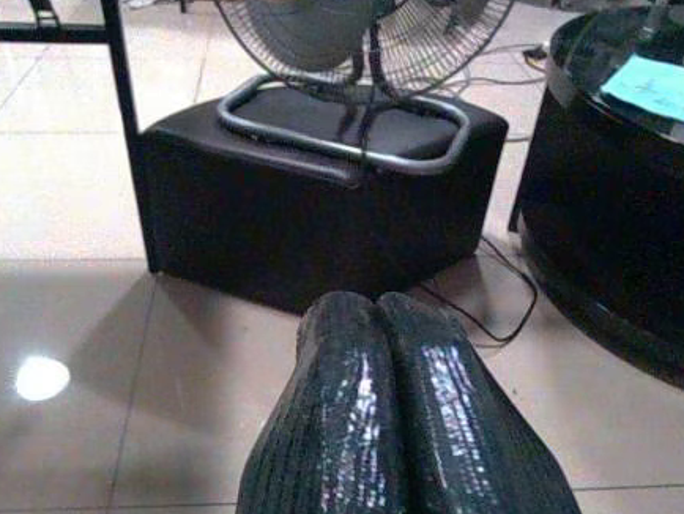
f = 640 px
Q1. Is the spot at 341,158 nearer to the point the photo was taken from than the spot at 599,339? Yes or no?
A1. yes

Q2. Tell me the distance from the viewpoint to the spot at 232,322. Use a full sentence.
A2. Along the camera's viewing axis, the spot at 232,322 is 109.4 centimetres out.

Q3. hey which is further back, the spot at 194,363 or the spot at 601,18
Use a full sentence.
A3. Between the spot at 601,18 and the spot at 194,363, the one that lies farther from the camera is the spot at 601,18.

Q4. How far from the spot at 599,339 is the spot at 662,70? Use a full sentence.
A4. The spot at 662,70 and the spot at 599,339 sit about 45.6 centimetres from each other.

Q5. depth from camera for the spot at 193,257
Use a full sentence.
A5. Relative to the camera, the spot at 193,257 sits at a depth of 112.5 centimetres.

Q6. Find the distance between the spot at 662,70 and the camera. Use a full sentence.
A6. The distance from the camera to the spot at 662,70 is 105.5 centimetres.

